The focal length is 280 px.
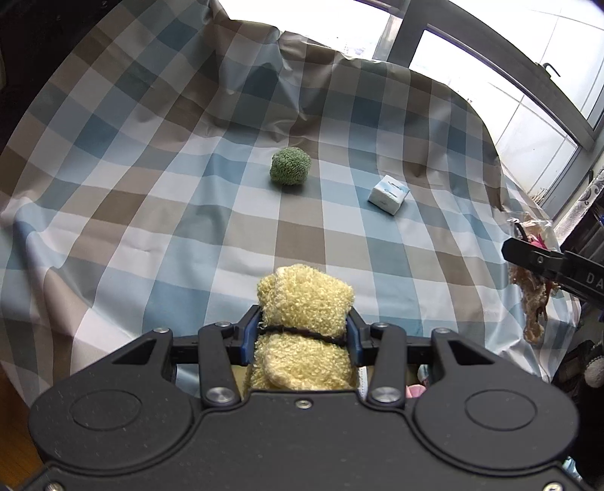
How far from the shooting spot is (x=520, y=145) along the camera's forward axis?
1.28 metres

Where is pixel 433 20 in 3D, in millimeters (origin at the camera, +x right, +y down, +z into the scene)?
(354, -621, 526)

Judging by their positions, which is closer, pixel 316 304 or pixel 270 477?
pixel 270 477

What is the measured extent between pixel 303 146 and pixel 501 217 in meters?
0.50

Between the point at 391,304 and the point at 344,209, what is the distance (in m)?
0.17

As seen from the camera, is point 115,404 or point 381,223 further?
point 381,223

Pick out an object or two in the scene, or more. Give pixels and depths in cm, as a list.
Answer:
- yellow towel roll [304, 302]: 12.4 cm
- checked cloth [159, 212]: 32.8 cm

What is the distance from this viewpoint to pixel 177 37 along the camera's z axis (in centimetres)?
39.3

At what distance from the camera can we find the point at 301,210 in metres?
0.40

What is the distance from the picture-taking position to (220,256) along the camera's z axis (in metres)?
0.31

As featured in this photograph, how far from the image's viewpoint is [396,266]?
373 mm

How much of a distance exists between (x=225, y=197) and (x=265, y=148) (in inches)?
6.71

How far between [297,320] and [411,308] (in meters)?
0.26

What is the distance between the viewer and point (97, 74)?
316 mm

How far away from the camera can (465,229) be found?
0.49 m

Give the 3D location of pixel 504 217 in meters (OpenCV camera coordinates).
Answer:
(0.495, -0.071, 0.569)

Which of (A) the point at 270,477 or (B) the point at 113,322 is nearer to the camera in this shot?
(A) the point at 270,477

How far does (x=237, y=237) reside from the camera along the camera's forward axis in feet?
1.09
